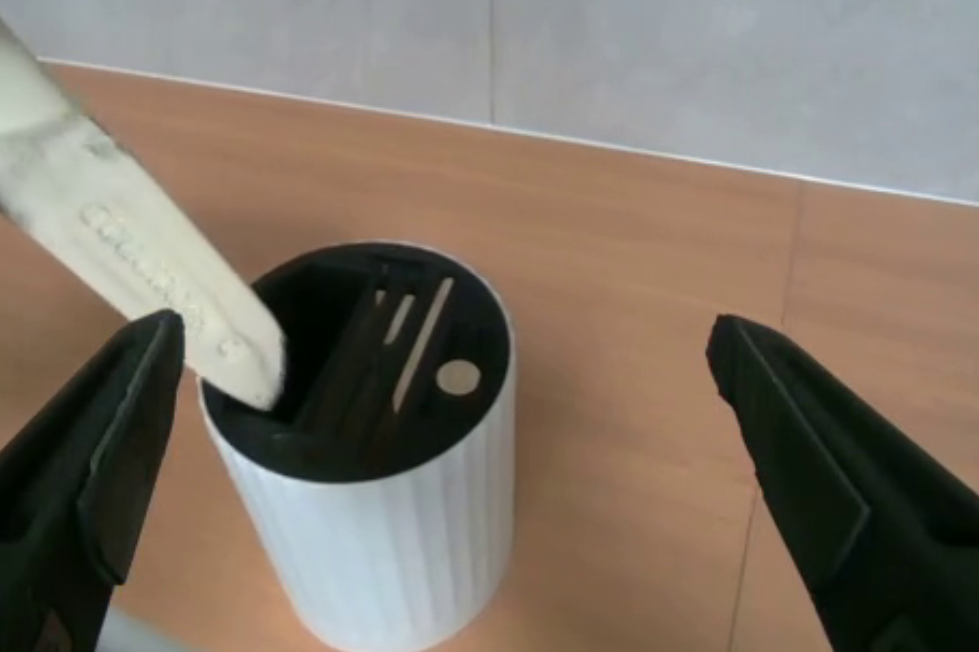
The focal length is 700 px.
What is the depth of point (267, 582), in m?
0.469
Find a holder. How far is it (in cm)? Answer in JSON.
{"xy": [369, 491], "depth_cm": 29.6}
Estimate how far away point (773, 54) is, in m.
0.580
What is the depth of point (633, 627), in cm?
42.2
